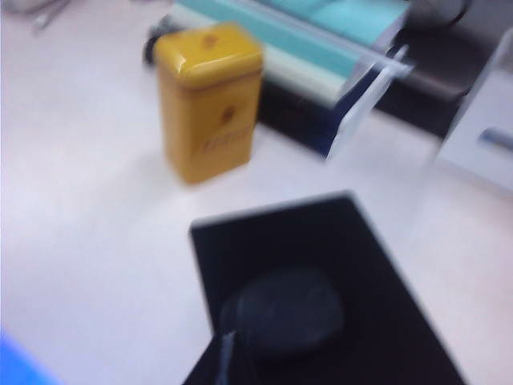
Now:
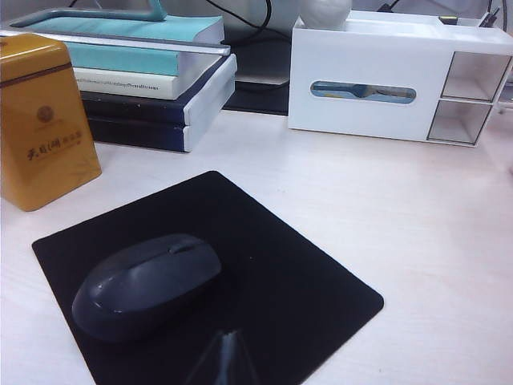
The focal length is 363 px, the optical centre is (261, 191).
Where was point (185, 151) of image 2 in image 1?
[328, 156]
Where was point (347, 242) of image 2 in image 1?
[464, 329]
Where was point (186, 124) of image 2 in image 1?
[338, 133]
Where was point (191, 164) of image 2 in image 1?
[330, 172]
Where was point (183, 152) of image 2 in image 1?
[325, 157]
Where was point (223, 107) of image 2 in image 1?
[375, 106]
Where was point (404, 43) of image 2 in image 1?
out of view
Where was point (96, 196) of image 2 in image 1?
[243, 186]
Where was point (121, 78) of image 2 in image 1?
[292, 65]
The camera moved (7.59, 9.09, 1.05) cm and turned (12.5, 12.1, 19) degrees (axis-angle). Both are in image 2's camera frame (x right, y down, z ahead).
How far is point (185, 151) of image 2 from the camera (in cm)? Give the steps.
Match in image 1: (328, 156)
Lens distortion: small
Without the rotation = (328, 156) rotated by (-12.5, -12.1, -19) degrees = (250, 227)
Shift in y = 227 − 151 = 76 px
Pixels from centre = 227 − 191 = 36 px
Depth = (focal length × move down − pixels from centre × move ahead) / shift = (363 × 9.09 − 36 × 1.05) / 76 = (3299.67 − 37.8) / 76 = 3261.87 / 76 = 42.9 cm
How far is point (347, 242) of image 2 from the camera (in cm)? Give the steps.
Match in image 1: (464, 329)
Lens distortion: small
Without the rotation = (464, 329) rotated by (-12.5, -12.1, -19) degrees = (431, 344)
Shift in y = 344 − 242 = 102 px
Pixels from centre = 344 − 191 = 153 px
Depth = (focal length × move down − pixels from centre × move ahead) / shift = (363 × 9.09 − 153 × 1.05) / 102 = (3299.67 − 160.65) / 102 = 3139.02 / 102 = 30.8 cm
